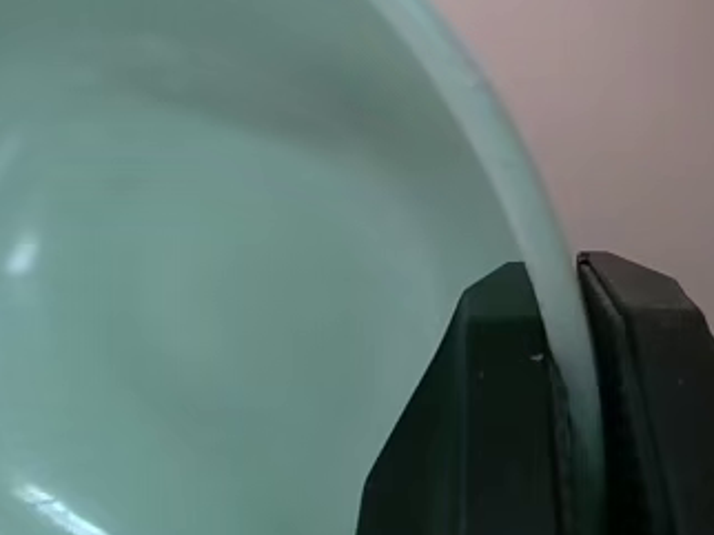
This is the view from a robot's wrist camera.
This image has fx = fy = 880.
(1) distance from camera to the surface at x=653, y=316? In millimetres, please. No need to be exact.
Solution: 70
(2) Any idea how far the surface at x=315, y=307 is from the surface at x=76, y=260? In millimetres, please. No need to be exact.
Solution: 39
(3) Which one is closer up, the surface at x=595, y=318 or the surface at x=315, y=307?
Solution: surface at x=595, y=318
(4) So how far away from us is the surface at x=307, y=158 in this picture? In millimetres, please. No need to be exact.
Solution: 113
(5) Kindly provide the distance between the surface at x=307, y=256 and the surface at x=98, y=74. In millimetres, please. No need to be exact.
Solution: 37
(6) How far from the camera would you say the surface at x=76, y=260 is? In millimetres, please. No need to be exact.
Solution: 136
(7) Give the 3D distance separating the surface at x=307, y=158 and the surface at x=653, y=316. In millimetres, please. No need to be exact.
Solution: 56
